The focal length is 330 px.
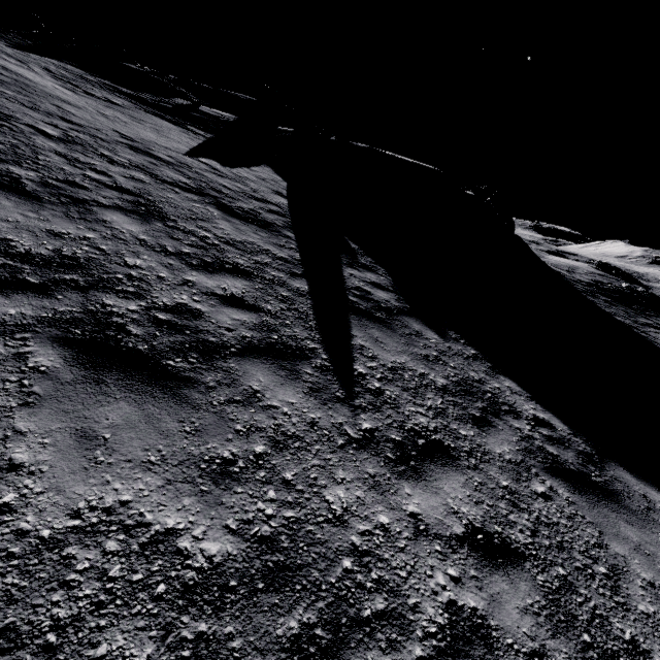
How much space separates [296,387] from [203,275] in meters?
2.53

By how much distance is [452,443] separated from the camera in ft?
13.5

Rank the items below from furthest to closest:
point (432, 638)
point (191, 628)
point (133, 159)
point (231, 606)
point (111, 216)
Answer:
point (133, 159) > point (111, 216) > point (432, 638) > point (231, 606) > point (191, 628)

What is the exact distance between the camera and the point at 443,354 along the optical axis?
20.5 ft

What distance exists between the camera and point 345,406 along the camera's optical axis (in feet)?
12.8

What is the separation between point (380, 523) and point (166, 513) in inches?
66.7

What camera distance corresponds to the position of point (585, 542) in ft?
11.8

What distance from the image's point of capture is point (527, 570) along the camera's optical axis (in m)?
3.01

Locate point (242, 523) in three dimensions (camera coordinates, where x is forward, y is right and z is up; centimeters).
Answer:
(240, -63, -140)

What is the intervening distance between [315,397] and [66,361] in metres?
2.40

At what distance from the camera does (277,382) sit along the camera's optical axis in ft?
12.4

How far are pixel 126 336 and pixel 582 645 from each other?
16.0ft

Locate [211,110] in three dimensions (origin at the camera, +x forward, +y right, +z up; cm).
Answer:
(2620, -938, 1740)

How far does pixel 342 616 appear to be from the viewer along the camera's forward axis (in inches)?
85.3

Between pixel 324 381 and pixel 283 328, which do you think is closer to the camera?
pixel 324 381

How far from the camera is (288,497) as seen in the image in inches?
106

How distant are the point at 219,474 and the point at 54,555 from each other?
102cm

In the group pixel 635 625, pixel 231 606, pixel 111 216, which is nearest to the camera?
pixel 231 606

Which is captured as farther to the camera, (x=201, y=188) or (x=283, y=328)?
(x=201, y=188)

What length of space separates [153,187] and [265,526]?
7847 millimetres

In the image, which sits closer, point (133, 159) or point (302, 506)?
point (302, 506)

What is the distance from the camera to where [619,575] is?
3.39m

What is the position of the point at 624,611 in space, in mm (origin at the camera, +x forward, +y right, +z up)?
(3059, 2729, -2605)
